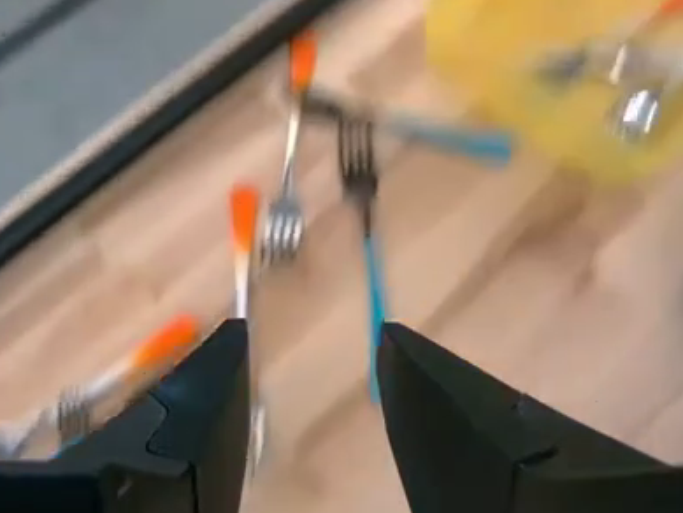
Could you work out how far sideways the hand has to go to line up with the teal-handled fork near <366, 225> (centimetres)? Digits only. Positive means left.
-6.0
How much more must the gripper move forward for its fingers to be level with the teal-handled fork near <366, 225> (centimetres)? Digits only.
27.9
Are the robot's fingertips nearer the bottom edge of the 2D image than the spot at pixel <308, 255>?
Yes.
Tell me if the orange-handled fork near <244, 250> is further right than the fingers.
No.
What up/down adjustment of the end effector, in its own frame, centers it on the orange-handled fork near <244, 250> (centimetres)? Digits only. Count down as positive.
8.4
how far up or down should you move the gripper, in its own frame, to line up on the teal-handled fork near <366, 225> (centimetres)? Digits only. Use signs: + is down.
6.6
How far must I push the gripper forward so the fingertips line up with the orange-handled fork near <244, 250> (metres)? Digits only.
0.279
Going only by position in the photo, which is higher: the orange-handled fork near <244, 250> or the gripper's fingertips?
The orange-handled fork near <244, 250>.
